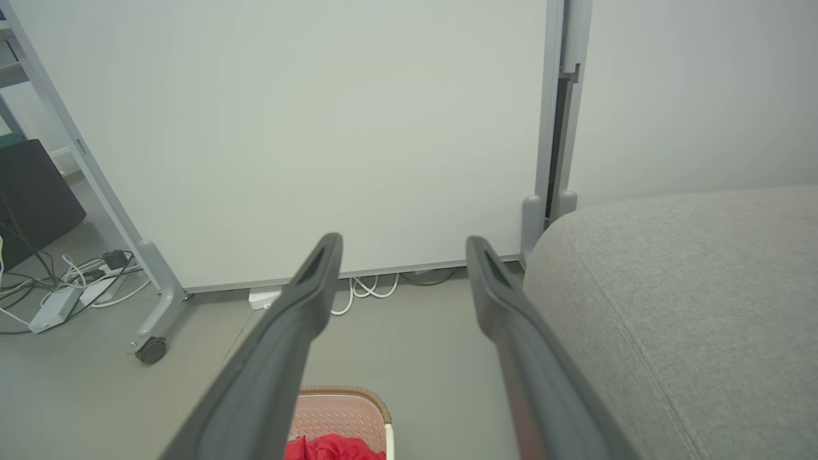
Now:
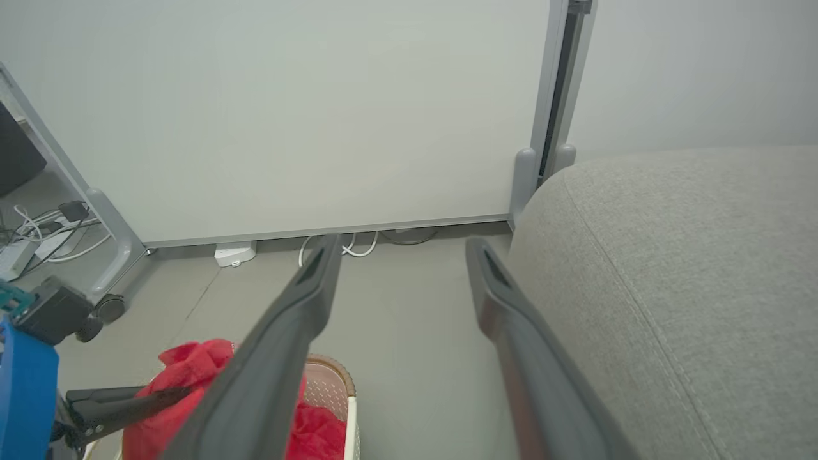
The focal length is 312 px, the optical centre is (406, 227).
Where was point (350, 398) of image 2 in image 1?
[387, 426]
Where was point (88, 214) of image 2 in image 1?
[128, 262]
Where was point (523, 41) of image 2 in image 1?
[522, 108]
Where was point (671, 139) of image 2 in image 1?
[664, 181]
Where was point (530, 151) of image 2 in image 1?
[536, 197]
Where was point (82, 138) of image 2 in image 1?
[141, 196]
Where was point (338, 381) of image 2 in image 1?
[374, 412]
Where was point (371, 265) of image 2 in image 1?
[393, 305]
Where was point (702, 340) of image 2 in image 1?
[676, 354]
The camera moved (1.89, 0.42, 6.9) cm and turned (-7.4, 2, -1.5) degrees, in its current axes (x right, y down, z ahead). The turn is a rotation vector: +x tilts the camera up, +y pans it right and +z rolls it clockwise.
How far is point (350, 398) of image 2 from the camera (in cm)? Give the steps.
Same point in image 1: (387, 426)
Lens distortion: small
Without the rotation = (387, 426) rotated by (7.4, -2, 1.5) degrees = (373, 373)
Parallax in y = 373 - 398 = -25 px
Pixels from centre = 373 - 227 = 146 px
Depth = (focal length * move down - pixels from centre * move ahead) / parallax = (312 * 0.42 - 146 * 6.9) / (-25) = (131.04 - 1007.4) / (-25) = -876.36 / (-25) = 35.1 cm
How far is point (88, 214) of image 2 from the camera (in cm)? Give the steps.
Same point in image 1: (128, 262)
Lens distortion: too large to triangulate
Estimated depth ~ 100.8 cm
